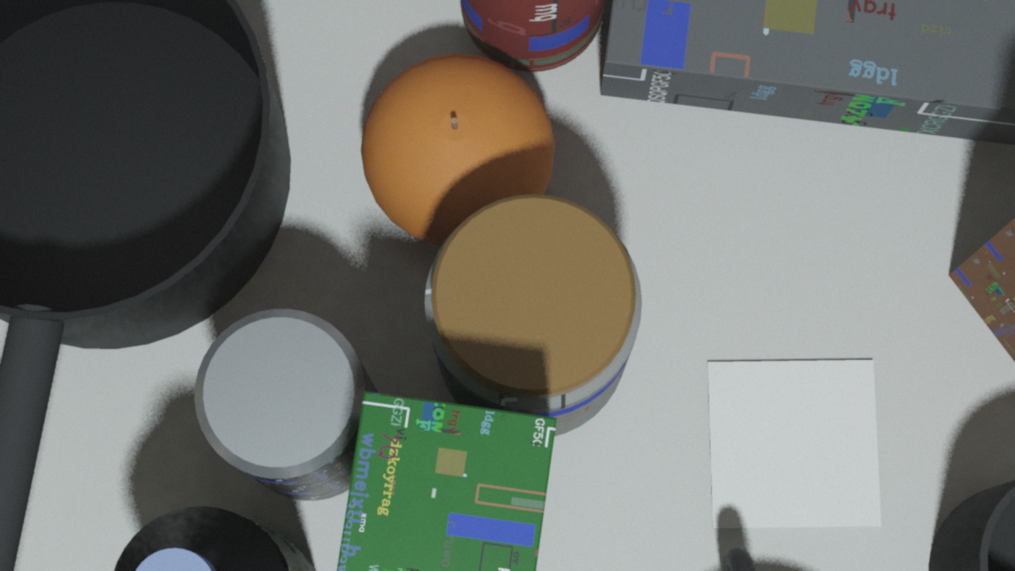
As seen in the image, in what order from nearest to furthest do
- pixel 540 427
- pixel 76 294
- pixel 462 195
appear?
pixel 540 427
pixel 462 195
pixel 76 294

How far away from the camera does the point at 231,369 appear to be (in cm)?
74.3

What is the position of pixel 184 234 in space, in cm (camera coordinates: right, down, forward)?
(-14.6, -2.3, 87.3)

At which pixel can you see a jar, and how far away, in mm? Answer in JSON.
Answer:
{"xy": [533, 309], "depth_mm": 735}

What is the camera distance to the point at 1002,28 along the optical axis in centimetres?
83.8

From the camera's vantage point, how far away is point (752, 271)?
34.35 inches

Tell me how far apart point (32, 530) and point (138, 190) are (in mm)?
159

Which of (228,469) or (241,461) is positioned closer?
(241,461)

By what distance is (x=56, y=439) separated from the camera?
0.861 m

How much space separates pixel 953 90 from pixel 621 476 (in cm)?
22.1

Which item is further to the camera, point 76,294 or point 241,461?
point 76,294

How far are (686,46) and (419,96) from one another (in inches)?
4.70

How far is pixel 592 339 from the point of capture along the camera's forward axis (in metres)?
0.732

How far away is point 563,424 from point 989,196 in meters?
0.228

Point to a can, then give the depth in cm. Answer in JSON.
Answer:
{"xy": [284, 402], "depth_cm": 74.0}

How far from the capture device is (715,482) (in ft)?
2.796

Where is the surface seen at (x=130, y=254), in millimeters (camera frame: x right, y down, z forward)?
(-170, -14, 872)

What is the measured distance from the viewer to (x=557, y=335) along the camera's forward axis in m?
0.733

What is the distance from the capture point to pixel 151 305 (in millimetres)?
791
